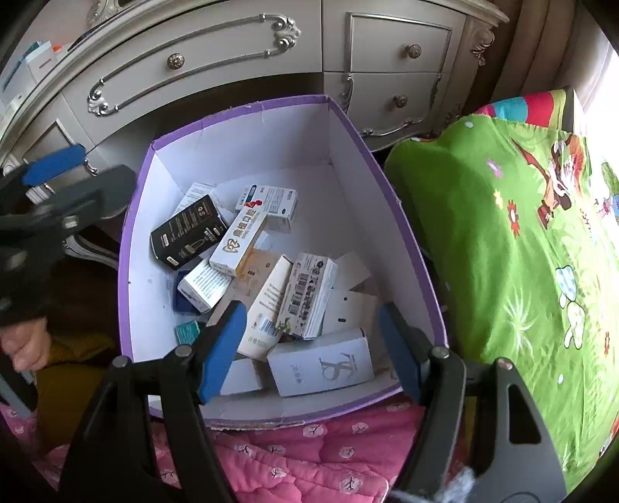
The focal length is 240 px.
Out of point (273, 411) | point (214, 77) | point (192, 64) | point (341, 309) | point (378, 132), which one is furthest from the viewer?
point (378, 132)

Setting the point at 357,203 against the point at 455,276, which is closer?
the point at 455,276

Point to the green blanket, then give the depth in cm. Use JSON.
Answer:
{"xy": [503, 252], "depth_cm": 14.6}

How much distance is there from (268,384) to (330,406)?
0.308ft

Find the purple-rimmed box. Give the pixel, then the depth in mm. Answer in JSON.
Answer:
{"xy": [384, 184], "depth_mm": 189}

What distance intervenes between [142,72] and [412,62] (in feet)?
1.481

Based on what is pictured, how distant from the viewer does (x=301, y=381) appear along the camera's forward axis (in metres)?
0.168

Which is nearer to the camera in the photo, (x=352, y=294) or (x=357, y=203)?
(x=352, y=294)

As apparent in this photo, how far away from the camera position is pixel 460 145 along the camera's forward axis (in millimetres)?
180

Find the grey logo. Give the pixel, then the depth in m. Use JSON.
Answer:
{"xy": [326, 366], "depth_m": 0.169}

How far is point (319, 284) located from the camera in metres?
0.204

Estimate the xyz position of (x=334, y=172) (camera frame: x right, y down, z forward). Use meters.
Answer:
(0.032, -0.102, 0.339)

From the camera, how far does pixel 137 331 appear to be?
160 millimetres

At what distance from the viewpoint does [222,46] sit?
245mm

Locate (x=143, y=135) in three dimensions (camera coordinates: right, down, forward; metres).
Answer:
(-0.450, -0.284, 0.470)

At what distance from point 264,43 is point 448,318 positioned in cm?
41.0

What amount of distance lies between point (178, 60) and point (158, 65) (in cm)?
4.0

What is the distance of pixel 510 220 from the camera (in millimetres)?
157

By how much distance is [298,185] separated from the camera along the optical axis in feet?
1.097

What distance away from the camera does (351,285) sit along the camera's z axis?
0.224 meters

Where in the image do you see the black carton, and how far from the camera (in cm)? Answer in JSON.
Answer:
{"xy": [188, 236], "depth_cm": 22.3}

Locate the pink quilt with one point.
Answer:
(310, 457)
